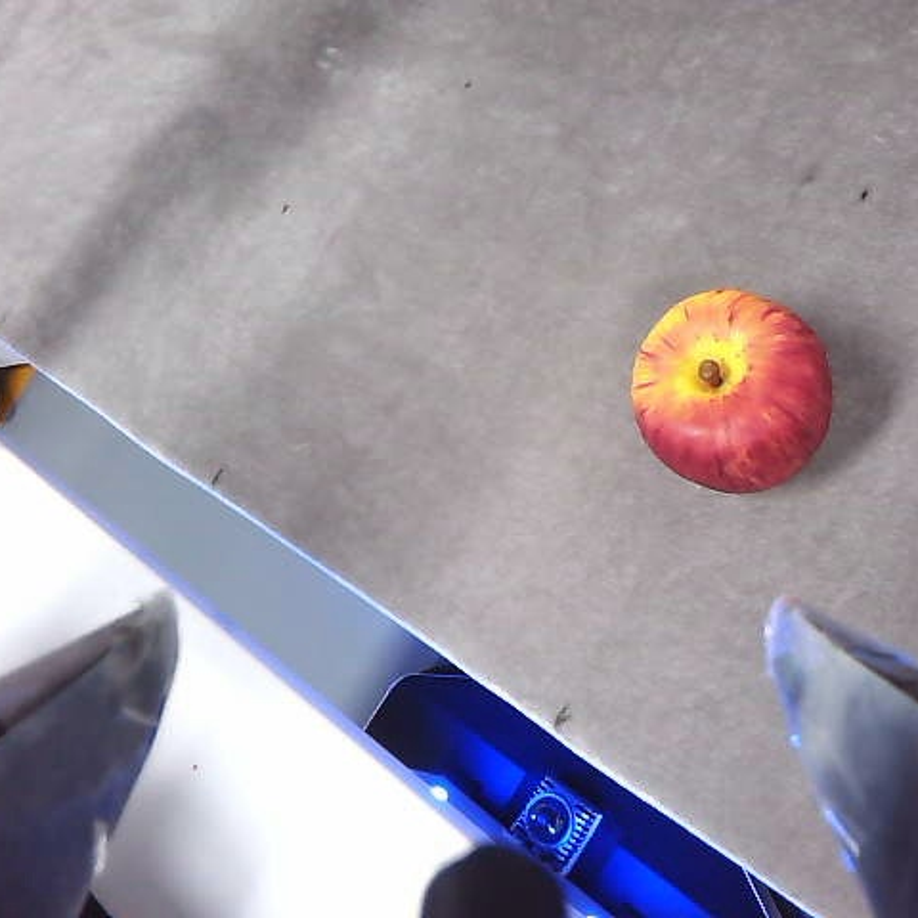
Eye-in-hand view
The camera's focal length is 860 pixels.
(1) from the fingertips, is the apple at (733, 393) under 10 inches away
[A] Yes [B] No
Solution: A
